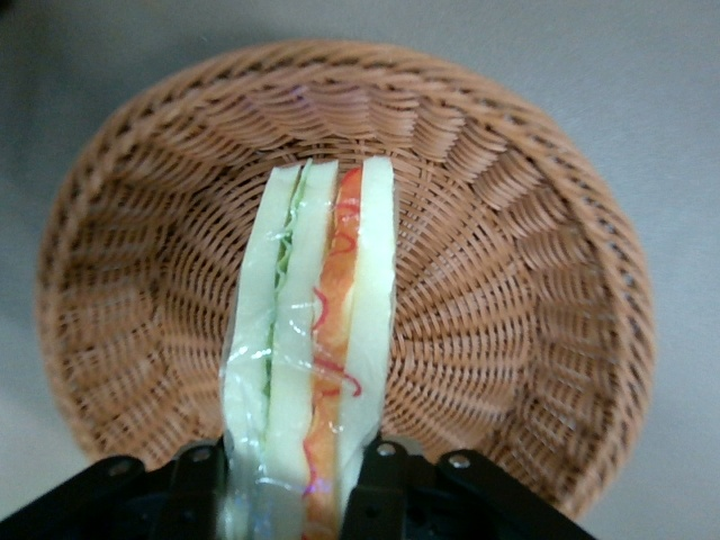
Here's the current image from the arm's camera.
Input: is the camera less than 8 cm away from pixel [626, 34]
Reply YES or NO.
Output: NO
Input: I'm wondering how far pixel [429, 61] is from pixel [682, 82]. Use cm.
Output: 13.2
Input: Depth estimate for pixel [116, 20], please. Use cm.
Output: 21.6
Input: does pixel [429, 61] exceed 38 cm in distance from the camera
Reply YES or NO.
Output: NO
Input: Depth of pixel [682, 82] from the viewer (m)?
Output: 0.204
